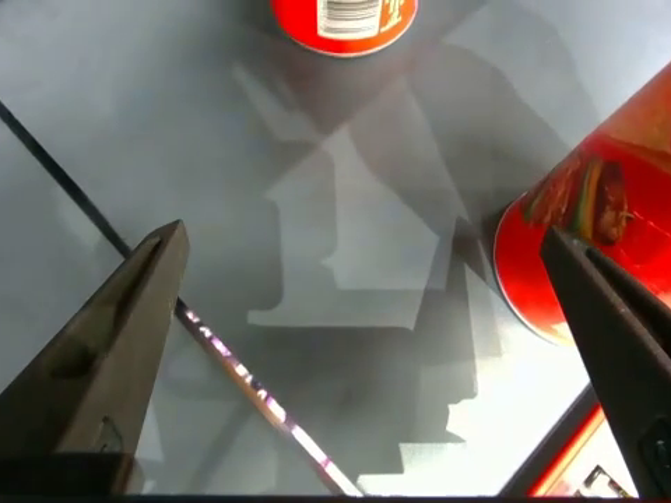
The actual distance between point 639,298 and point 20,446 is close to 11.4 centimeters.
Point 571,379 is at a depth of 15.8 centimeters.
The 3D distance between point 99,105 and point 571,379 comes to 20.6 centimeters.
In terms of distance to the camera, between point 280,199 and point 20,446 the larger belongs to point 280,199.
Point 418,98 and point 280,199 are 7.1 centimeters apart.
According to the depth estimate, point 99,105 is 18.5 centimeters from the camera.
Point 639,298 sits 9.6 centimeters from the camera.
